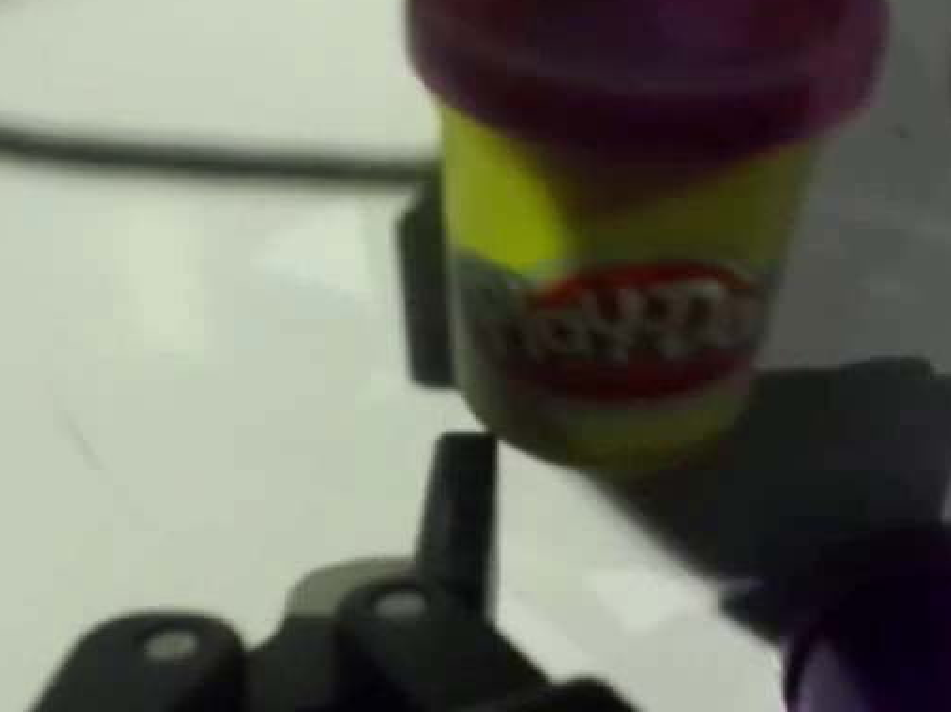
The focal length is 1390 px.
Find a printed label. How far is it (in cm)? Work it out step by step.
Position in the image: (641, 329)
Edges: (470, 329), (763, 334)
Apparent size = sqrt((763 - 470)**2 + (334 - 329)**2) = 293 px
True size ~ 3.2 cm
Distance from the camera = focal length * true size / apparent size = 1390 * 3.2 / 293 = 15.2 cm
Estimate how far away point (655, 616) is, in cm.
23.0
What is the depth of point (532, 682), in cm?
10.8
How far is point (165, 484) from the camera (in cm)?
21.9
